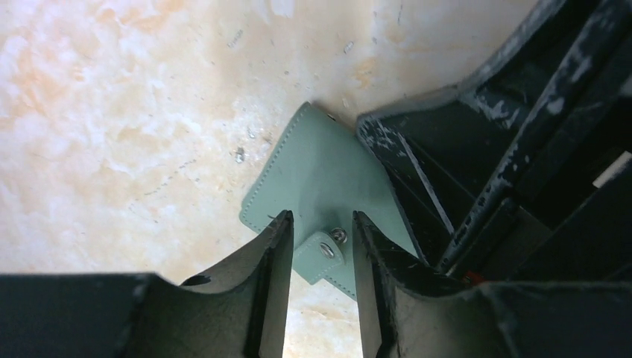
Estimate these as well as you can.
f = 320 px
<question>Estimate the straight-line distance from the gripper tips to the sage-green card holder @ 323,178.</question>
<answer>24 millimeters</answer>
